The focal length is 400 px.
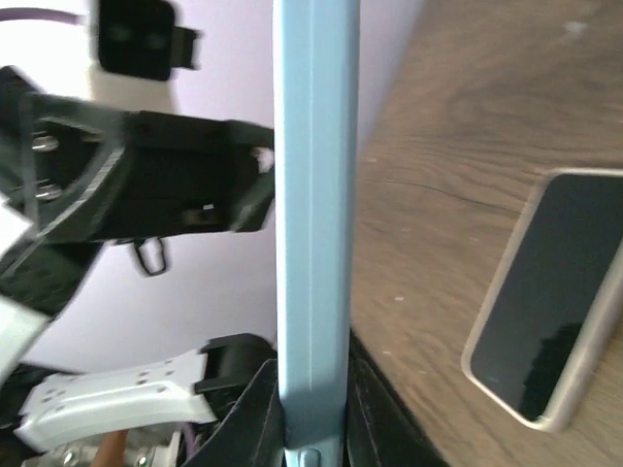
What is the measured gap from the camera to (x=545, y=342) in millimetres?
229

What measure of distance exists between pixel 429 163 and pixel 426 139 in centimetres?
4.1

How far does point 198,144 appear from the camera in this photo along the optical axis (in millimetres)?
224

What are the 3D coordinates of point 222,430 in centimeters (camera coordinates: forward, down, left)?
(5.9, 2.9, 1.3)

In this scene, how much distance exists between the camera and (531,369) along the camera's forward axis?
231 mm

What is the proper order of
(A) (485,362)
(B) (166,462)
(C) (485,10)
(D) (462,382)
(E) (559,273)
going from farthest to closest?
1. (B) (166,462)
2. (C) (485,10)
3. (D) (462,382)
4. (A) (485,362)
5. (E) (559,273)

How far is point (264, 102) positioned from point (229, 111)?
5.9cm

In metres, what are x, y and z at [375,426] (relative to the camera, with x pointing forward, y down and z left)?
(0.061, 0.029, -0.010)

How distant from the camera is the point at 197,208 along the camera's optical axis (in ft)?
0.753

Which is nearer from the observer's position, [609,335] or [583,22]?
[609,335]

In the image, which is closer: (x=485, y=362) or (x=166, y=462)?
(x=485, y=362)

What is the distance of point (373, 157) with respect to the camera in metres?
0.599

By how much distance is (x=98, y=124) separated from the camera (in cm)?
14.7

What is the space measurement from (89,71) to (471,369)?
291mm

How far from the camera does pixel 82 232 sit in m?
0.180

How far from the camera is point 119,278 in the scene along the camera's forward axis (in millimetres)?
670

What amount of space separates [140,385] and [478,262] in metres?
0.341

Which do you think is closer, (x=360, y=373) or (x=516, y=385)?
(x=360, y=373)

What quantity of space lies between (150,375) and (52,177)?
295 mm

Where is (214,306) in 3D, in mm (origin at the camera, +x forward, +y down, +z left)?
(729, 133, 177)

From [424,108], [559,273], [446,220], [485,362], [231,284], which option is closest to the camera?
[559,273]

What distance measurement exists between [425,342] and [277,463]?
0.303m

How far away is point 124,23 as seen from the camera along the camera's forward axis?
0.204 meters
